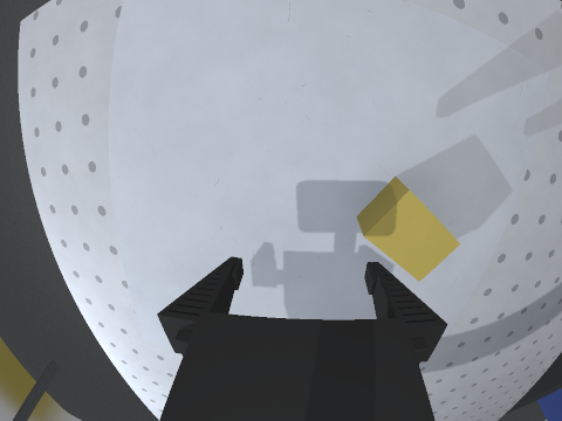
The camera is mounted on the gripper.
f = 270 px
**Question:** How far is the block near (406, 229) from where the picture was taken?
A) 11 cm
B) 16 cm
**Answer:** B)

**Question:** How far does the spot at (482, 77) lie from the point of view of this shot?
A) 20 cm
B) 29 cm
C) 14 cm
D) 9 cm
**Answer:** C)

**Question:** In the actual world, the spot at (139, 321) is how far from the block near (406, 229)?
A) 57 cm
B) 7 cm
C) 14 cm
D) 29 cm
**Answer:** D)

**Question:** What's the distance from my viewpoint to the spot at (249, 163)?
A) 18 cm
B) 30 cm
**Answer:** A)

